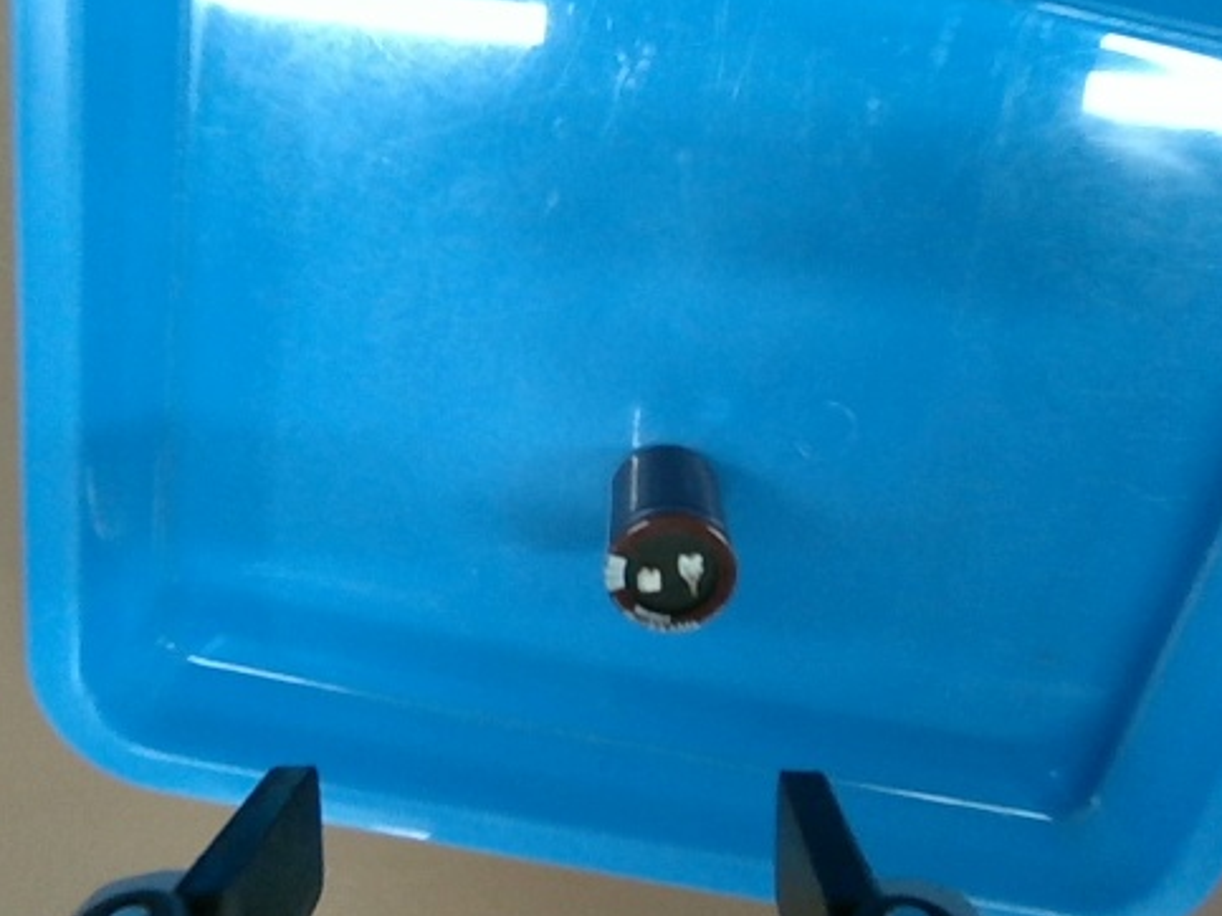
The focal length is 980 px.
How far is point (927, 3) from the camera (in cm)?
22.1
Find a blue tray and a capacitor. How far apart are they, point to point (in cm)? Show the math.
Blue tray: pixel (950, 193), depth ≈ 23.6 cm
Capacitor: pixel (669, 563), depth ≈ 22.2 cm
Offset across the image ≈ 11.2 cm
Depth offset = 23.6 - 22.2 = 1.4 cm
Distance = sqrt(offset across the image^2 + depth offset^2) = sqrt(11.2^2 + 1.4^2) = 11.3 cm
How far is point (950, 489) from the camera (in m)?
0.263
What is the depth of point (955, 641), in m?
0.280
